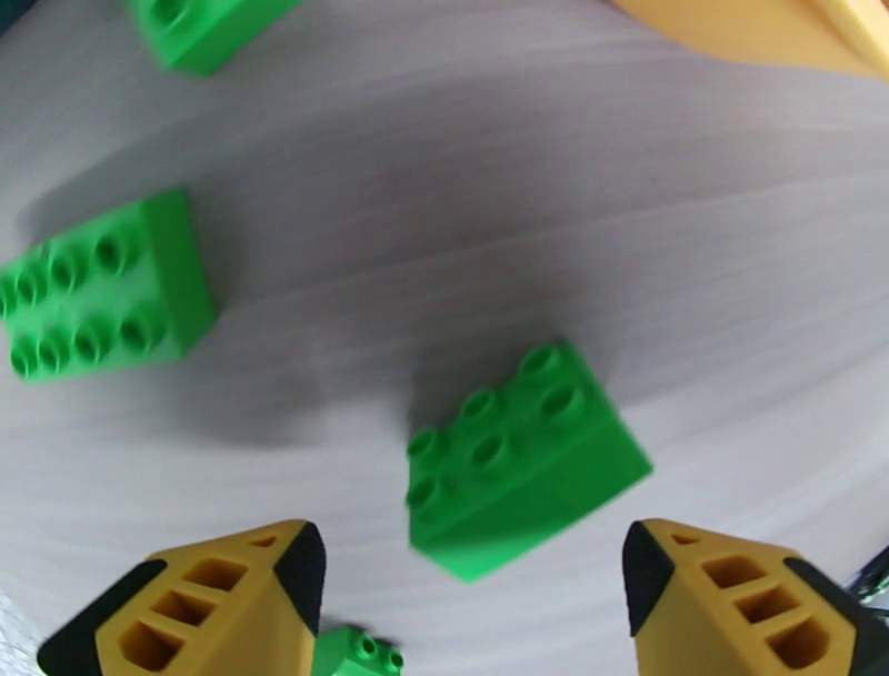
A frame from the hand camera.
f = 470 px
> In the picture, is the green brick @ column 535, row 451 further left or further right than the green lego @ column 192, row 36?
right
> Gripper should back off from the green brick @ column 535, row 451. Down or up in the image?
down
> Should the gripper go down or up in the frame to widen its gap from the green lego @ column 192, row 36?
down
